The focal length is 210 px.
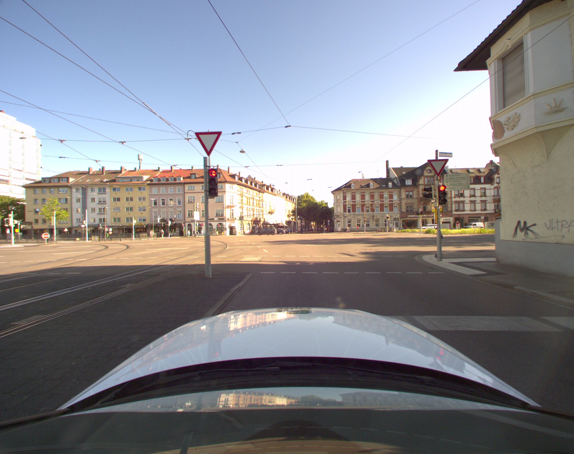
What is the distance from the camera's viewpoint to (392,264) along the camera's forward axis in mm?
8315

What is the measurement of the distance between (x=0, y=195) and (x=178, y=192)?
67.8 meters

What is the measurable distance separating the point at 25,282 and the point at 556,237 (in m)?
14.9

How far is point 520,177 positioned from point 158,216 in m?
67.1

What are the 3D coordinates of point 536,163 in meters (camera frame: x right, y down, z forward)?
(7.32, -1.82, 6.39)

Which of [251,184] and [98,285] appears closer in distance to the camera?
[98,285]

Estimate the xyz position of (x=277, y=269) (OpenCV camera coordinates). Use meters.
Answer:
(-0.46, 1.50, 7.50)

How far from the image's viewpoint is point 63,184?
58.8m

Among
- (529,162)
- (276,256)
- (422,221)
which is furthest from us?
(422,221)

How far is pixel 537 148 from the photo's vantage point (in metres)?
6.28

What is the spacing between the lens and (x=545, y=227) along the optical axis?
245 inches

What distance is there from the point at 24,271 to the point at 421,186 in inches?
2634

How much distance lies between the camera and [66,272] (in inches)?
297

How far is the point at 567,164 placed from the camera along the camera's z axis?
18.7 feet

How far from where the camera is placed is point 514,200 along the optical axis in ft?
23.2

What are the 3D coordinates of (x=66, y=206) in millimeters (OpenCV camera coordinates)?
(-61415, -5329, 58746)

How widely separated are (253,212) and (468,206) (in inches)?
2393

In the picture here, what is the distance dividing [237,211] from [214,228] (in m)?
7.85

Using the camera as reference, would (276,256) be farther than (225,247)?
No

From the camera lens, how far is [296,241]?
20301 millimetres

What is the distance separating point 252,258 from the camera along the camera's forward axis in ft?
32.2

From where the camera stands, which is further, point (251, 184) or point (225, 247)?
point (251, 184)

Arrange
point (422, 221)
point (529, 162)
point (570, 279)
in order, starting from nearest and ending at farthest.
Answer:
1. point (570, 279)
2. point (529, 162)
3. point (422, 221)
